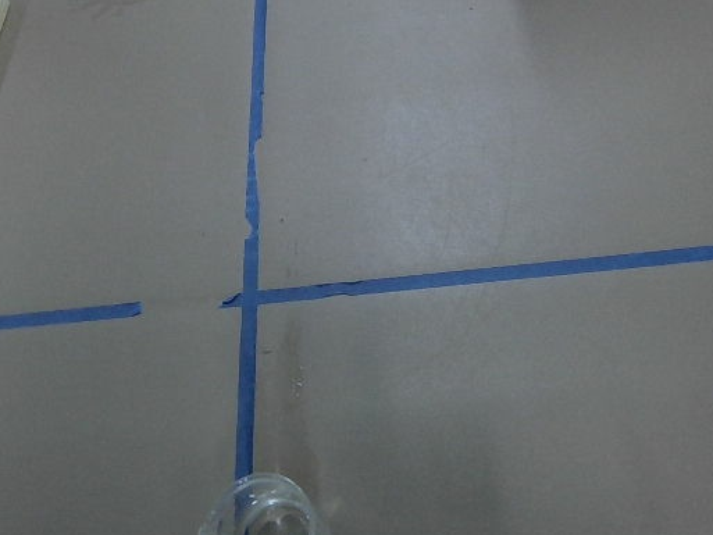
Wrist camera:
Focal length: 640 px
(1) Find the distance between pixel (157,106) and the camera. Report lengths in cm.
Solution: 49.9 cm.
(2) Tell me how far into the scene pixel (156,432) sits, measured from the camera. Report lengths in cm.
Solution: 37.3 cm.
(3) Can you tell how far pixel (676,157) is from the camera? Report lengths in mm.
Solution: 430 mm.
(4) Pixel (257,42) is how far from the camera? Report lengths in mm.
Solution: 523 mm.
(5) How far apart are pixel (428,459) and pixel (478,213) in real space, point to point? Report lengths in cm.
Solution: 16.3 cm.
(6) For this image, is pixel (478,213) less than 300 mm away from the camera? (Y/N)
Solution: N.
